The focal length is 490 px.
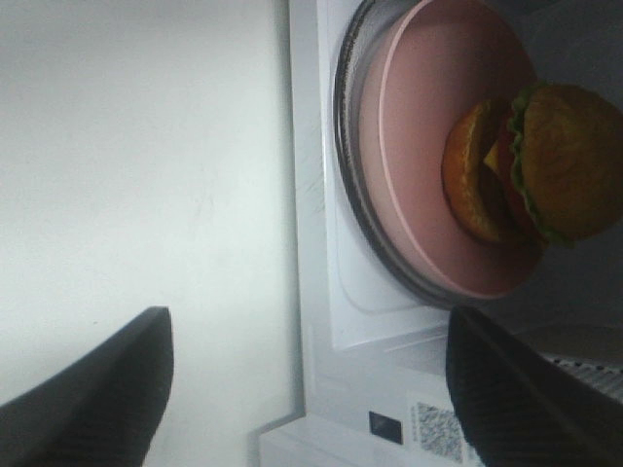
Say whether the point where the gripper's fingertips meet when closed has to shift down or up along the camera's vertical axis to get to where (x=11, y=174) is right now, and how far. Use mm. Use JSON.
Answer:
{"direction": "up", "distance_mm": 50}

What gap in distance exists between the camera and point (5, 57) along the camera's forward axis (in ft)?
0.743

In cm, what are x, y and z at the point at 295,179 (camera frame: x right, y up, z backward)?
(-1.0, 2.2, -29.9)

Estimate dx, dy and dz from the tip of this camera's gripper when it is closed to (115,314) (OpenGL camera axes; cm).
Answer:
(-10.0, -1.9, -12.8)

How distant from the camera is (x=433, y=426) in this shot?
0.615 ft

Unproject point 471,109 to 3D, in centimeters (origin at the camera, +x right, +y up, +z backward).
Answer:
(11.0, 7.3, -33.6)

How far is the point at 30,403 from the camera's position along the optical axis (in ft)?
0.246

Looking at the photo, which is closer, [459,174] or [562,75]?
[459,174]

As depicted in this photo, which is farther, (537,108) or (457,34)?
(457,34)

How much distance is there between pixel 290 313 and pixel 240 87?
5.83 inches

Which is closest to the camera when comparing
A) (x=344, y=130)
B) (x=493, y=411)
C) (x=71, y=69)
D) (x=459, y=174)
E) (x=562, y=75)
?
(x=493, y=411)

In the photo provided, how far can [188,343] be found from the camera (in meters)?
0.272

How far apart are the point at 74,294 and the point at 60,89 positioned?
10.1 centimetres

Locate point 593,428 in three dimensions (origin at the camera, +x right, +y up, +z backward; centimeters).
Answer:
(4.0, -3.1, -7.0)

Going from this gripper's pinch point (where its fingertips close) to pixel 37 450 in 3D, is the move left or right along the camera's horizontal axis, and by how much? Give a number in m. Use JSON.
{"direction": "left", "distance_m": 0.034}

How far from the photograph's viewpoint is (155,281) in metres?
0.262

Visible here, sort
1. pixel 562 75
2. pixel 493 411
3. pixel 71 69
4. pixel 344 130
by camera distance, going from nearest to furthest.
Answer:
pixel 493 411 < pixel 71 69 < pixel 344 130 < pixel 562 75

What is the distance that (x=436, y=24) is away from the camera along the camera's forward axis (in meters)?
0.328

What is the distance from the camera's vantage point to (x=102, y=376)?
3.28 inches

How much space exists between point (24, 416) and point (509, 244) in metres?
0.327

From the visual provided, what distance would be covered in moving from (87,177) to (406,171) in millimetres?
188

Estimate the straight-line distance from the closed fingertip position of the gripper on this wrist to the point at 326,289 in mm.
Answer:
154

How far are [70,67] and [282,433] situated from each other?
220mm

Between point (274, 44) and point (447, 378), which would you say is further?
point (274, 44)

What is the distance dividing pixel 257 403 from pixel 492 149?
0.704 ft

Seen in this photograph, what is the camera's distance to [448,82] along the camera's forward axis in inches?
13.55

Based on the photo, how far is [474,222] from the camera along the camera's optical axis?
1.070 ft
